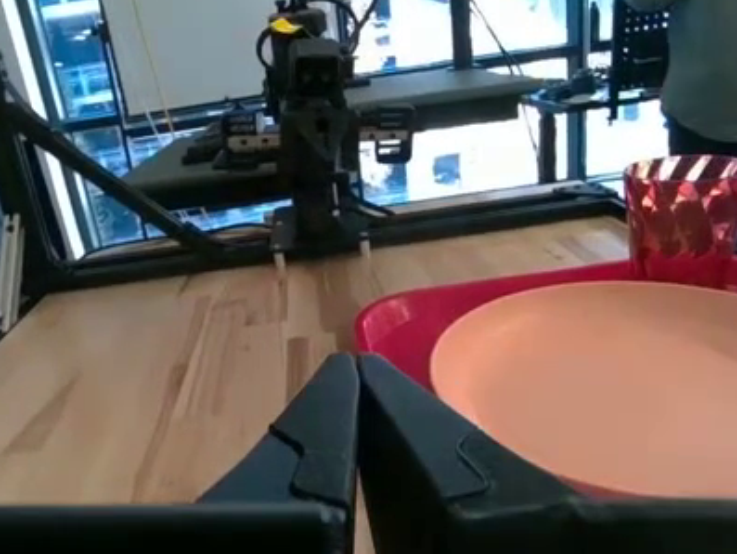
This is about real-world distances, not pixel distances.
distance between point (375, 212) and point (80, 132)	10.3 feet.
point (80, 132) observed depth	10.9 feet.
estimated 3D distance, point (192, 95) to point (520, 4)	6.4 feet.
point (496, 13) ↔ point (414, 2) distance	1.7 feet.
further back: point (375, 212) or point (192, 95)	Point (192, 95).
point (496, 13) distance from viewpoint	11.8 feet.
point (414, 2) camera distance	11.2 feet.
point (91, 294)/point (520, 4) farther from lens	Point (520, 4).
